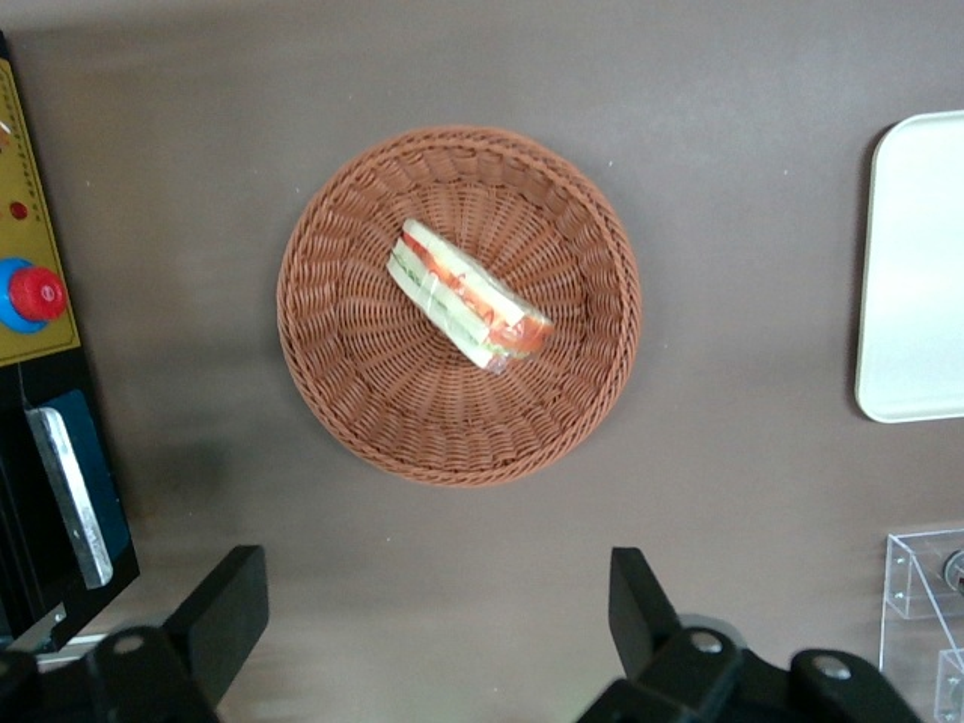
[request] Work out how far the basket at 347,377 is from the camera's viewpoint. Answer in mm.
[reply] 525 mm
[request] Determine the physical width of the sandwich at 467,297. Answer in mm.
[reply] 55 mm
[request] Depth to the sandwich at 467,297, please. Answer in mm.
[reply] 420 mm
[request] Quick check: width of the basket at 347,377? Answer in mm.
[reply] 294 mm
